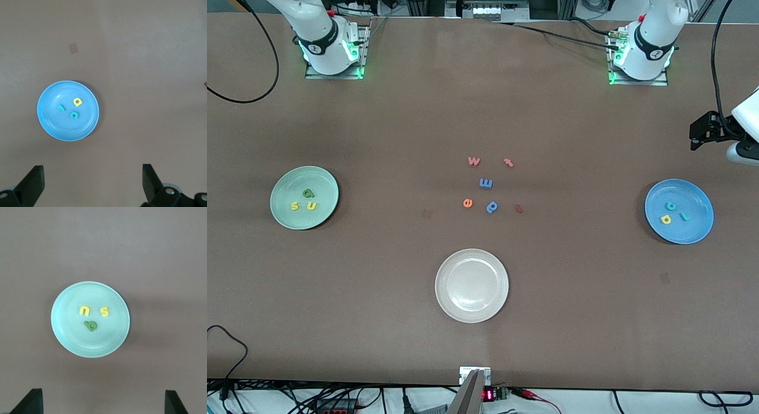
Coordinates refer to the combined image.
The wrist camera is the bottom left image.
[request] How big is the sideways gap from the hand to the green plate near 90,319, and which way? [m] Roughly is fine. Number only. Positive means left.
[reply] 0.06
[request] How far must I push the gripper forward so the fingertips line up with the green plate near 90,319? [m] Roughly is fine. Number only.
[reply] 0.38
